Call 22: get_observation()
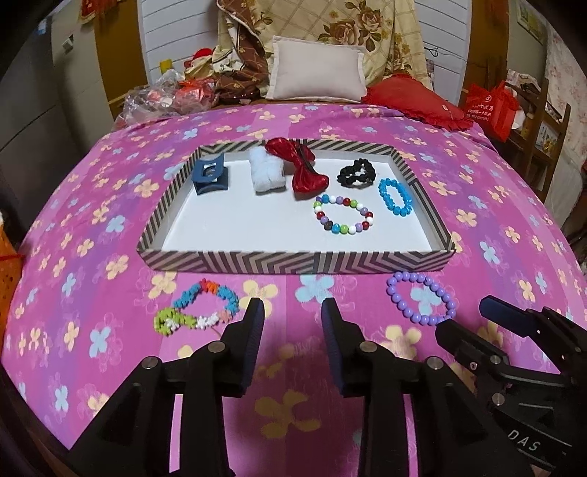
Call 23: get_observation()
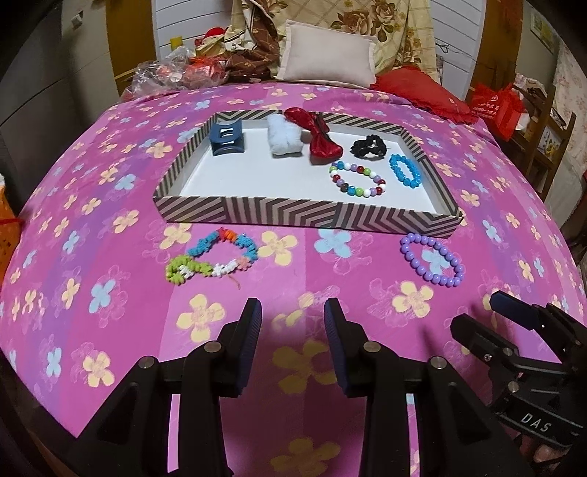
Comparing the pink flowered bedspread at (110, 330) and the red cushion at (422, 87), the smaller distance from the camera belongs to the pink flowered bedspread.
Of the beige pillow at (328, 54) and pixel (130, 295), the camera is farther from the beige pillow at (328, 54).
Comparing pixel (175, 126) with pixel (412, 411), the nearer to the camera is pixel (412, 411).
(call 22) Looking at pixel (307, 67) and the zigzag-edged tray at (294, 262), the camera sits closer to the zigzag-edged tray at (294, 262).
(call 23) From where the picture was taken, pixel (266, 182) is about 260 millimeters away.
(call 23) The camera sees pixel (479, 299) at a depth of 175 millimeters.
